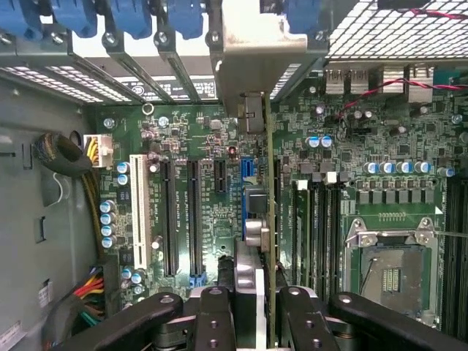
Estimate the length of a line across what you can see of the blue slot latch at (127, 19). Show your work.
Actual size ≈ 1.3 cm
Opposite edges: (114, 19), (151, 19)
Apparent size = 151 - 114 = 37 px
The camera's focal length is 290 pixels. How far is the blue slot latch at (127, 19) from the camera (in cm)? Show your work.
Distance from the camera = focal length * actual size / apparent size = 290 * 1.3 / 37 = 10.2 cm
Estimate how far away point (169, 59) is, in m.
0.124
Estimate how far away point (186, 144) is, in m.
0.222
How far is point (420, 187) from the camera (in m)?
0.227
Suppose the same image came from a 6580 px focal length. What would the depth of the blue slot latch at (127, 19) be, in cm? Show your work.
Distance from the camera = focal length * actual size / apparent size = 6580 * 1.3 / 37 = 231.2 cm
